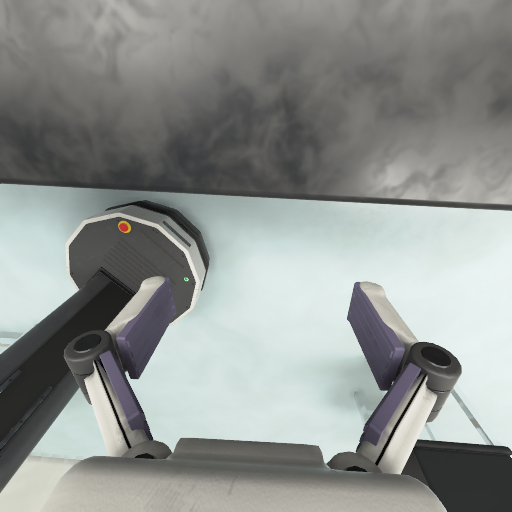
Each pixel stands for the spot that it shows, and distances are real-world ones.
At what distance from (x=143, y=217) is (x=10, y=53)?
28.36 inches

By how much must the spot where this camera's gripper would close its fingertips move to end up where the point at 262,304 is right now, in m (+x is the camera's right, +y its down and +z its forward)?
(0.034, 0.248, 1.230)

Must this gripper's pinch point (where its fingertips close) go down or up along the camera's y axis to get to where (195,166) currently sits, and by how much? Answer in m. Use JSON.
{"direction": "up", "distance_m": 0.120}

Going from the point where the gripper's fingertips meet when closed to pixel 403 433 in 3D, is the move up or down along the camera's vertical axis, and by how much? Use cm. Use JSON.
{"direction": "down", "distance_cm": 2.7}

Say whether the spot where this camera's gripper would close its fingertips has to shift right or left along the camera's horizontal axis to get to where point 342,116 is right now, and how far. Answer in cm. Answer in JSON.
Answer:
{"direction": "right", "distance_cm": 8.2}

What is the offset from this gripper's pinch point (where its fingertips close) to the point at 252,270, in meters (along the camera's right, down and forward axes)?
(-0.021, 0.053, 1.135)

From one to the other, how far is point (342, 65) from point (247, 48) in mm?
87

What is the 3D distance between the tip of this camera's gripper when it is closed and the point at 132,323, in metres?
0.064

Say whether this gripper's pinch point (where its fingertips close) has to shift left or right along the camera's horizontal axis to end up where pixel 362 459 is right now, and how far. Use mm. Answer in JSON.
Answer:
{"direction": "right", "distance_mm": 22}

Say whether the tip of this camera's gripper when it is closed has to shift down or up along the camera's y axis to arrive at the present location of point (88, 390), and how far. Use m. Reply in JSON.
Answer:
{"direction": "down", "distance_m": 0.022}

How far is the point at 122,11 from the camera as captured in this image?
212 millimetres

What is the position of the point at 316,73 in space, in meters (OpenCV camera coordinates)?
(0.055, -0.167, 0.224)

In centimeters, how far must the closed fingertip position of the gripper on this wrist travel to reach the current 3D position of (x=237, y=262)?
112.2

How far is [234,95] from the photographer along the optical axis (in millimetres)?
235

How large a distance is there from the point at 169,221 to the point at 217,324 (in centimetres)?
72.6

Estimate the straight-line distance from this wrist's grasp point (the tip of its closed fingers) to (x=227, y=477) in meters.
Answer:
0.092

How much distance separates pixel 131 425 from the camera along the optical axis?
0.067m

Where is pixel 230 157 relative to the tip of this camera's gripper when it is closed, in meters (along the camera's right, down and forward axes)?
(-0.030, -0.127, 0.125)

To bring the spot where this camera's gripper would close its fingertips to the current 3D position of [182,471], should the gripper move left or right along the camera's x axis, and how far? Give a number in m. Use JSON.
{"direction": "left", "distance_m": 0.016}

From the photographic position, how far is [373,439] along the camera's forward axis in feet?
0.215
